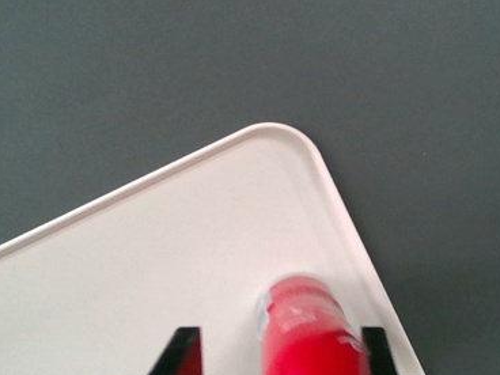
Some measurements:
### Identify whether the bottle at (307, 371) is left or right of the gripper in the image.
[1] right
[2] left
1

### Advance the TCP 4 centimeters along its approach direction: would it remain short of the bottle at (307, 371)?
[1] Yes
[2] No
2

